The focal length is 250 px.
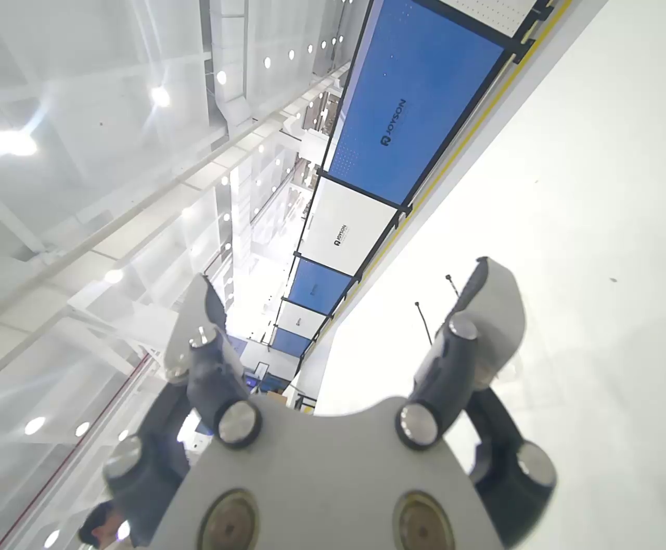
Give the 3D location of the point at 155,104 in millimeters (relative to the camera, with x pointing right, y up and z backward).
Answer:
(-4025, 3518, -5126)

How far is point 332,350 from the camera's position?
32.76 inches

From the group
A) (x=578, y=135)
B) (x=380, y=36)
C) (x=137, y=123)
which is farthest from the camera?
(x=137, y=123)

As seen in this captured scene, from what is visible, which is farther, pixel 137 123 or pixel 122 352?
pixel 122 352

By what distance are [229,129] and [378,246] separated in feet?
22.71

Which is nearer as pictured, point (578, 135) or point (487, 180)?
point (578, 135)

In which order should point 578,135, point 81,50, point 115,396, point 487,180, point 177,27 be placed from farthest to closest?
point 115,396, point 177,27, point 81,50, point 487,180, point 578,135

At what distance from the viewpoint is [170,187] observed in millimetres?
6458

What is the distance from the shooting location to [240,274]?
7678 millimetres

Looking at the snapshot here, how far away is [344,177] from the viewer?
254.8cm

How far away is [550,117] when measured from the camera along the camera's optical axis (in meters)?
0.26

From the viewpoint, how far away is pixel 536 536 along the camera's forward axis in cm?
14.0

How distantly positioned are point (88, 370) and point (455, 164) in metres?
8.70

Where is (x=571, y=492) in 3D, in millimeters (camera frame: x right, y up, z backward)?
(135, -132, -133)

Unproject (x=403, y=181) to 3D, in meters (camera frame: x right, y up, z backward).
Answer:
(0.706, 0.859, -2.461)

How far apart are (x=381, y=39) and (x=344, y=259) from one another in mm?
2296

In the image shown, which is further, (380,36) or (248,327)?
(248,327)

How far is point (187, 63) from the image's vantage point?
5106mm

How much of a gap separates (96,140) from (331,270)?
5542 millimetres

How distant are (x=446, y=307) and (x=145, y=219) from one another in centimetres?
756.2

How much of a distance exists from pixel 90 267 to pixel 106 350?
2.23 meters

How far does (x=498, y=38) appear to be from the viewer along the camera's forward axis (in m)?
1.59

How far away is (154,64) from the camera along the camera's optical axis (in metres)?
4.57
